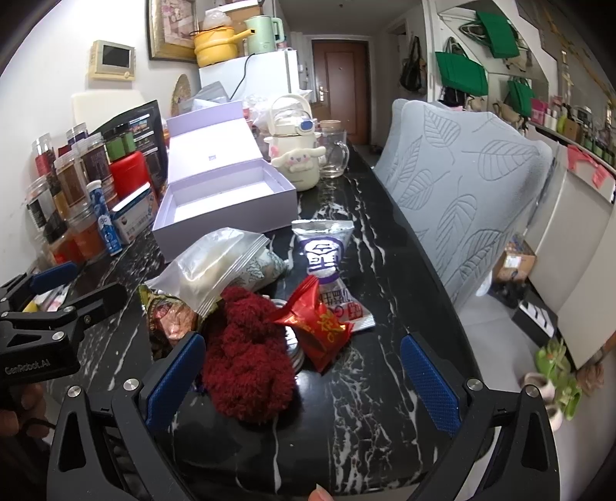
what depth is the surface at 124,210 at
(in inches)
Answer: 14in or so.
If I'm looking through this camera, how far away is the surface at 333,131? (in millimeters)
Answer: I'd estimate 472mm.
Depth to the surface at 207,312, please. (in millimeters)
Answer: Around 167mm.
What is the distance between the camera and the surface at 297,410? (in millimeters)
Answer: I'd say 161mm.
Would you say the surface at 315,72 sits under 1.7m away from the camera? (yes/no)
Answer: no
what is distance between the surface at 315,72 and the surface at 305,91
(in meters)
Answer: Straight line: 3.47m.
